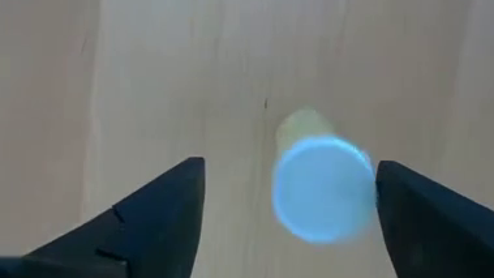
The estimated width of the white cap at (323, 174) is 0.025 metres.
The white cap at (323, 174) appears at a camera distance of 0.105 metres.
